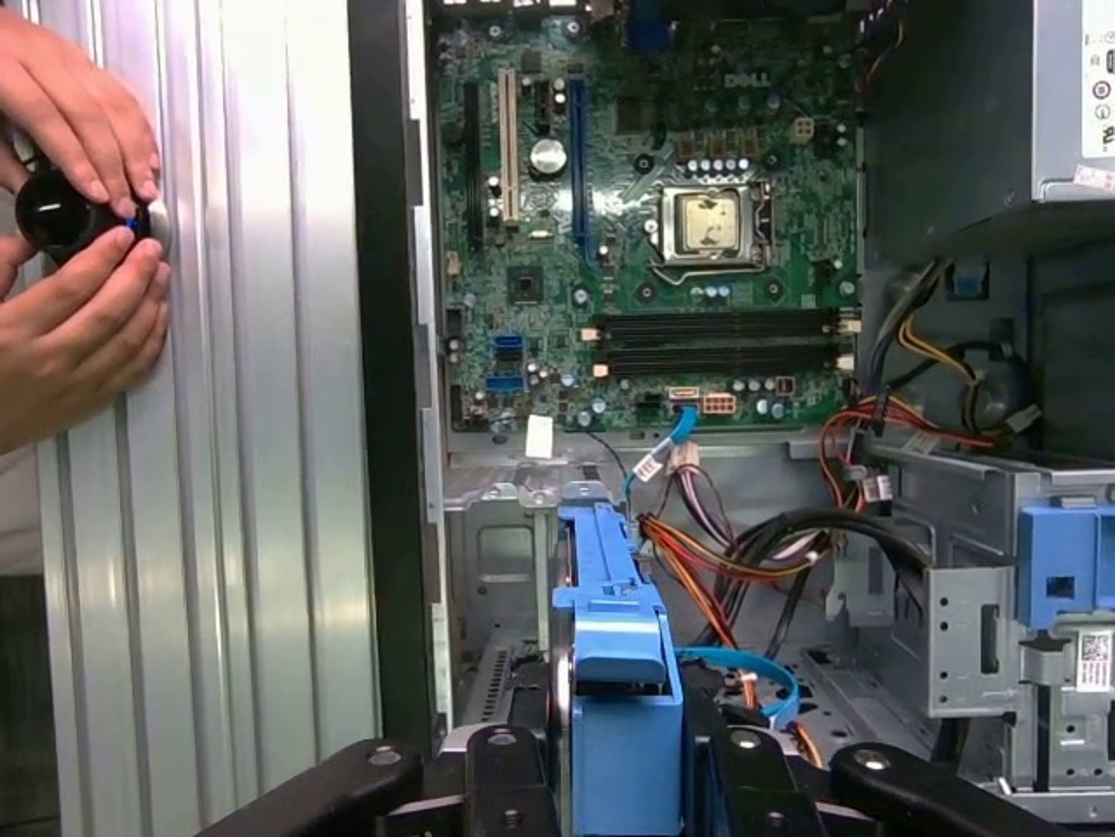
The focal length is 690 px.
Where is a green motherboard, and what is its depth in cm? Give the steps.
Location: (648, 201)
Endpoints: (644, 46), (649, 426)
Size in pixels = √((649 - 644)² + (426 - 46)²) = 380 px
Real size ≈ 22.3 cm
Distance from the camera = focal length · real size / size in pixels = 690 · 22.3 / 380 = 40.5 cm
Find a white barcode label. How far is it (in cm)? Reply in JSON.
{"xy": [1093, 646], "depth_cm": 27.2}
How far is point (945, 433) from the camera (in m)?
0.370
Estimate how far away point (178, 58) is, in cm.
41.9
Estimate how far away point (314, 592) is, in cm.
44.3
